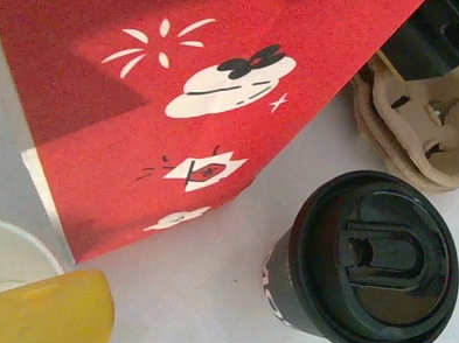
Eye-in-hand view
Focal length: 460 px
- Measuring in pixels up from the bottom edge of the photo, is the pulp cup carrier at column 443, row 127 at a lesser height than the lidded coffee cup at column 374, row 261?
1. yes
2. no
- 2.
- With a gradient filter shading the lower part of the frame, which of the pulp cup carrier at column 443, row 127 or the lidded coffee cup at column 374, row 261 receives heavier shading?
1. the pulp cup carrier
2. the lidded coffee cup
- 2.
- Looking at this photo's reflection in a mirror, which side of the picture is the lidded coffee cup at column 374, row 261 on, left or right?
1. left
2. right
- 1.
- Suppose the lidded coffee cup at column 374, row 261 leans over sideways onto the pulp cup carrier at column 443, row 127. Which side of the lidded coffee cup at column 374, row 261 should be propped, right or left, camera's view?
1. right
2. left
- 1.
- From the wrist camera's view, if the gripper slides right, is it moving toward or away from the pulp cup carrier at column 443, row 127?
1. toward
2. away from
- 1.
